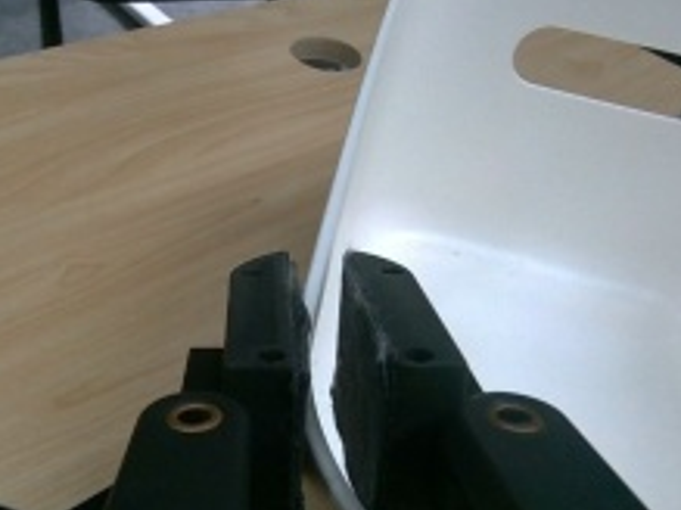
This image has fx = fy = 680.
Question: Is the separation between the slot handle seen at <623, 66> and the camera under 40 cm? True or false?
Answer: false

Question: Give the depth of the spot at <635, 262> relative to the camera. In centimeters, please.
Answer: 31.6 cm

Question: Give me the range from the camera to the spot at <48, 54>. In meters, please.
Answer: 0.410 m

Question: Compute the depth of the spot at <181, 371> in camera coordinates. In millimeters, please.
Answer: 257 mm

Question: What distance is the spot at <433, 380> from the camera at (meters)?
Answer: 0.077 m

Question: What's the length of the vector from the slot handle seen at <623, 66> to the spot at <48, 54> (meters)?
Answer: 0.419 m

